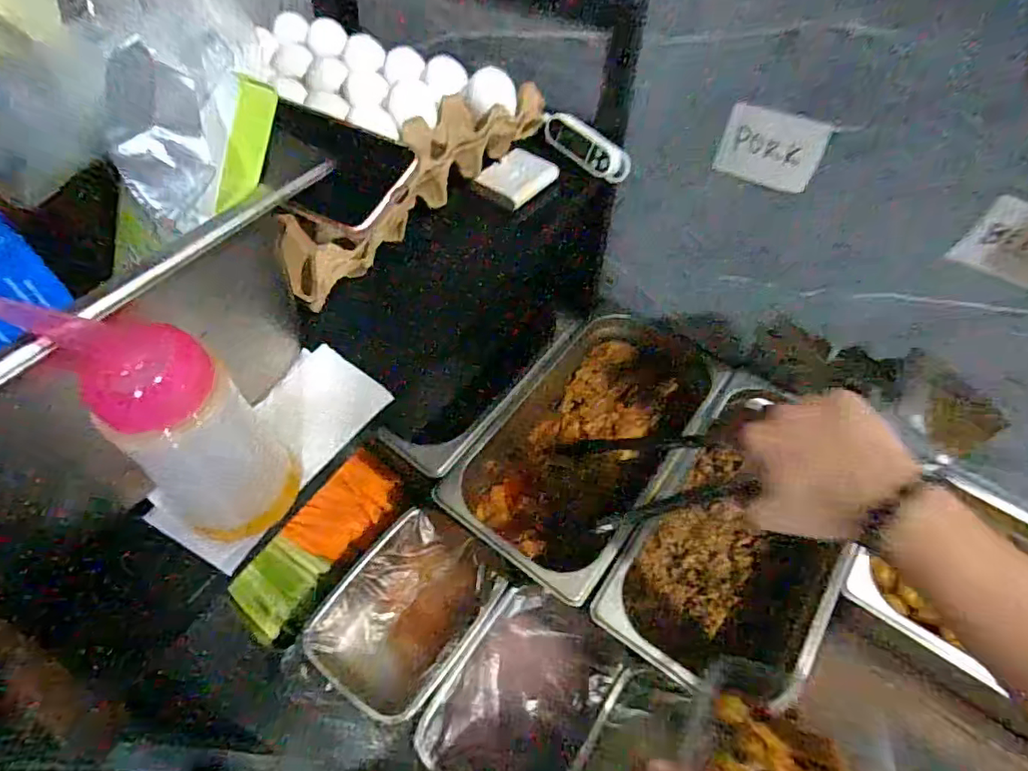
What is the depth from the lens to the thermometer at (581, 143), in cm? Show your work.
Opposite edges: (543, 115), (628, 176)
Real span across the line of sight ≈ 9.3 cm
Span in the image = √((628 − 543)² + (176 − 115)²) = 105 px
Focal length ≈ 560 px
Distance = focal length × real span ÷ span in the image = 560 × 9.3 ÷ 105 = 49.6 cm
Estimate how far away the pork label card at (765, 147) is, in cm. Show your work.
Opposite edges: (723, 132), (820, 162)
Real span across the line of sight ≈ 8.1 cm
Span in the image = √((820 − 723)² + (162 − 132)²) = 102 px
Distance = focal length × real span ÷ span in the image = 560 × 8.1 ÷ 102 = 44.5 cm
